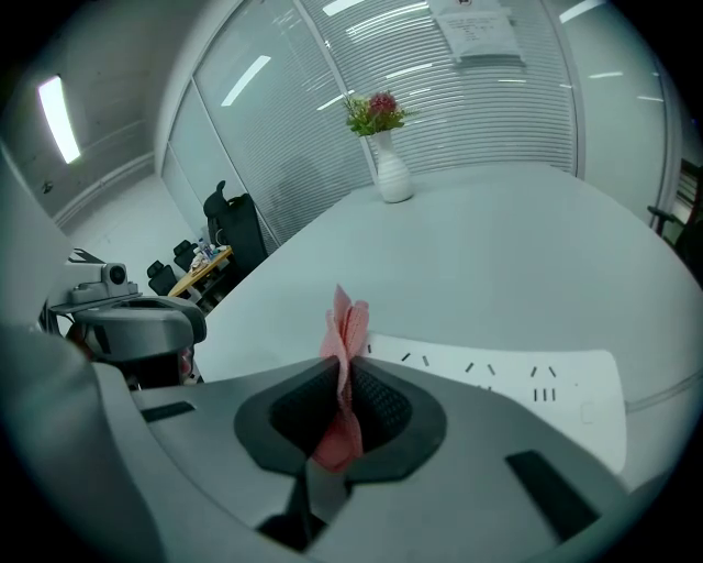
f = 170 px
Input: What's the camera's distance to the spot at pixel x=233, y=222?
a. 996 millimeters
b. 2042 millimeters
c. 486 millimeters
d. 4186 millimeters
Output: a
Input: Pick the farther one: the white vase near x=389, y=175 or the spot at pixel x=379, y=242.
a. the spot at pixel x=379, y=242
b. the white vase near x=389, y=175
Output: b
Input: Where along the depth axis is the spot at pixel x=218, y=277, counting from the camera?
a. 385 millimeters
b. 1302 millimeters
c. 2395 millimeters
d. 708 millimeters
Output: b
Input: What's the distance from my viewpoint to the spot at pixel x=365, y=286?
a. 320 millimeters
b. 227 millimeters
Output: b
